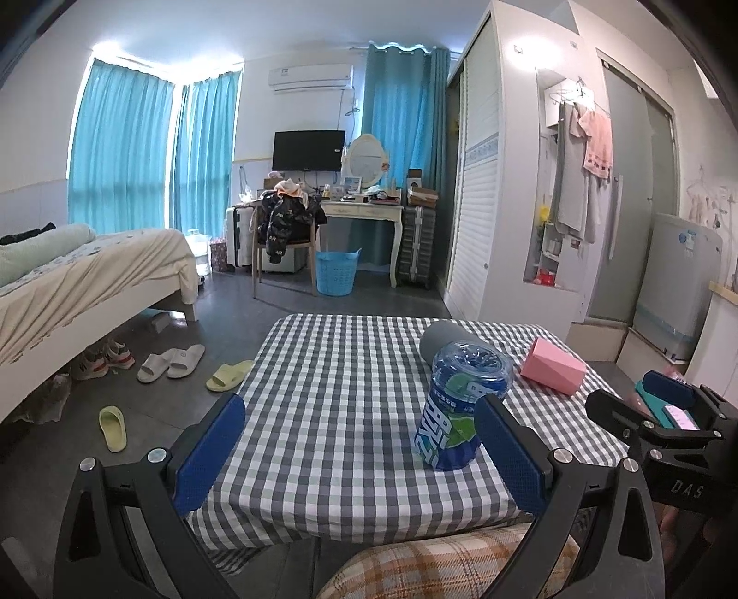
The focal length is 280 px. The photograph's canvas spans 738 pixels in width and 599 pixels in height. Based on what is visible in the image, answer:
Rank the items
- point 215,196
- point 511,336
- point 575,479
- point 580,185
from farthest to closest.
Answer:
point 215,196
point 580,185
point 511,336
point 575,479

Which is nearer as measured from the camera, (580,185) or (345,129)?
(580,185)

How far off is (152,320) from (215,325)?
433mm

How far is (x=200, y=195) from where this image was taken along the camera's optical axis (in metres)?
2.86

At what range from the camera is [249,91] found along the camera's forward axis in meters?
2.27

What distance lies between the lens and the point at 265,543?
196 mm

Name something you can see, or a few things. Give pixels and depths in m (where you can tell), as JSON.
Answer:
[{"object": "wardrobe", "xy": [498, 194], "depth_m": 1.109}, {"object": "bed", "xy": [83, 281]}]

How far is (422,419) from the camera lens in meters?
0.24

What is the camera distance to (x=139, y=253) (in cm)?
104.1

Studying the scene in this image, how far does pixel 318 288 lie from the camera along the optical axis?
7.269 ft

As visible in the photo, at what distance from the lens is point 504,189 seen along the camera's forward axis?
108.3 centimetres

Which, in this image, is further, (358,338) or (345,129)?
(345,129)

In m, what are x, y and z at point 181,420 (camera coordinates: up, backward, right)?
(-0.387, -0.853, -0.657)

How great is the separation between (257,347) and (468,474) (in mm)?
1328

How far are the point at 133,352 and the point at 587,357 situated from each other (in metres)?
2.68

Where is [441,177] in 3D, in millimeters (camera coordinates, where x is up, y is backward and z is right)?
(1317, -2383, 785)

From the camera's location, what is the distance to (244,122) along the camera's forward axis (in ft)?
7.99

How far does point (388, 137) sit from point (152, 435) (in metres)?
2.90
